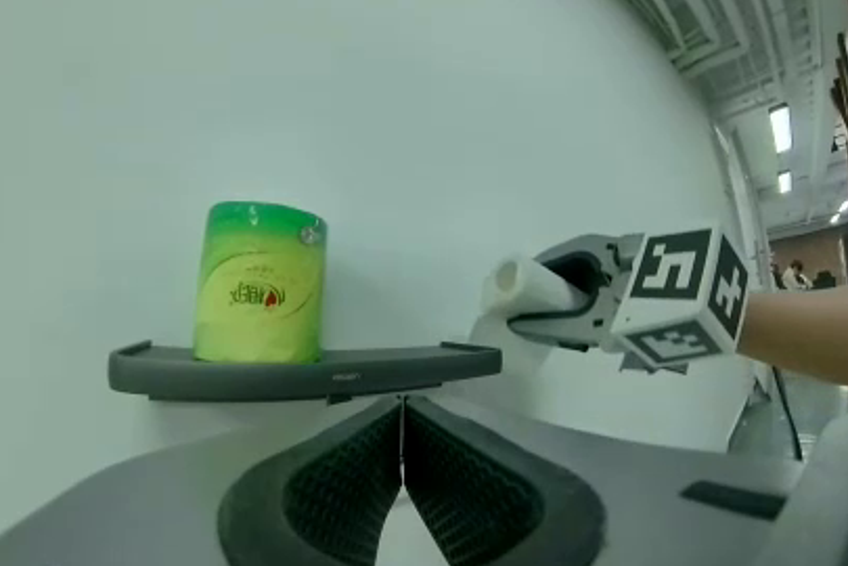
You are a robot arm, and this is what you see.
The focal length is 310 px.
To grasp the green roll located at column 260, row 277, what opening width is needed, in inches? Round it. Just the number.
3
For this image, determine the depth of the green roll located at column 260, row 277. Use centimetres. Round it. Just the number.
19
